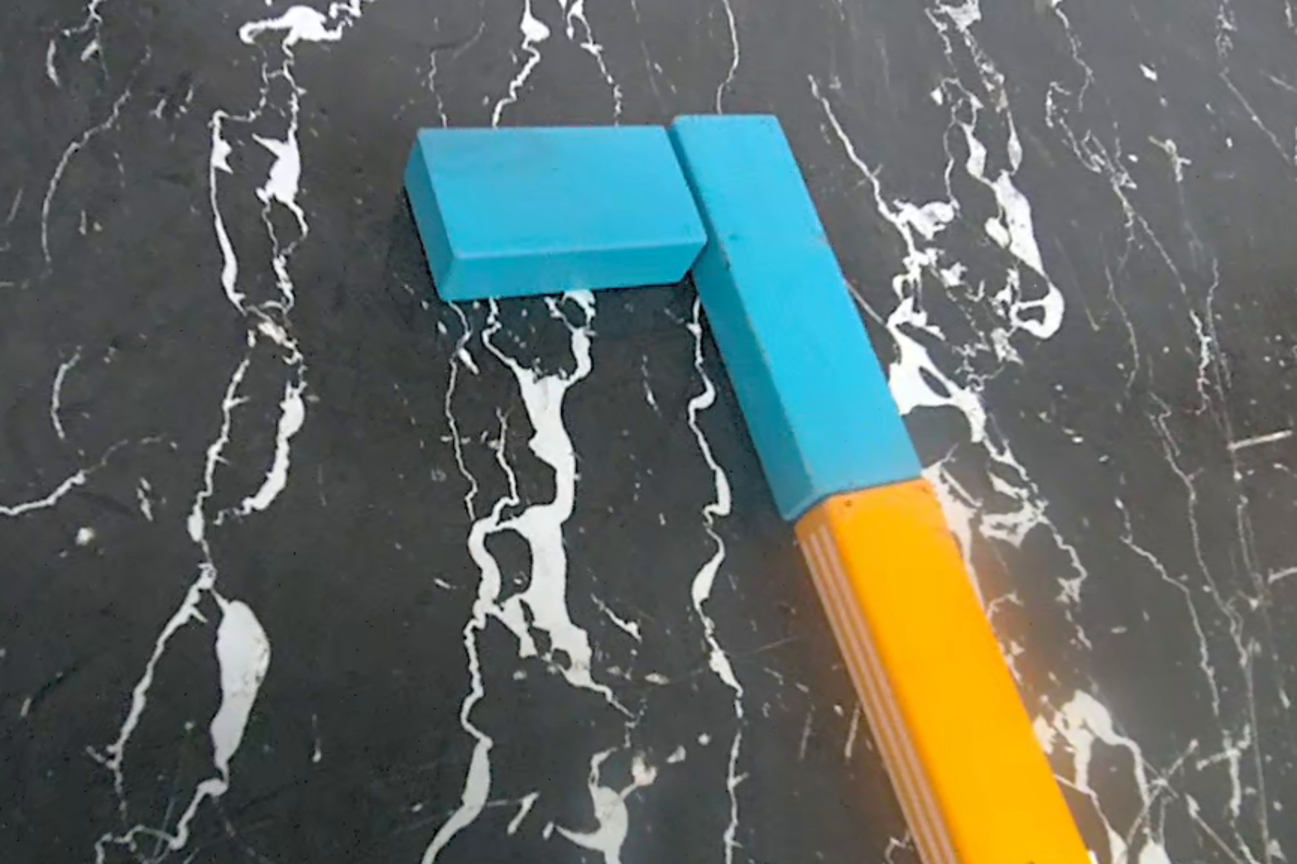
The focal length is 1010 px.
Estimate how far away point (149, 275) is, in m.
0.191
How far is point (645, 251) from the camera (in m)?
0.215
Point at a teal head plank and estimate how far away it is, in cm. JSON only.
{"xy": [549, 209], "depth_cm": 20.8}
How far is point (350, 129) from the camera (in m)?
0.218
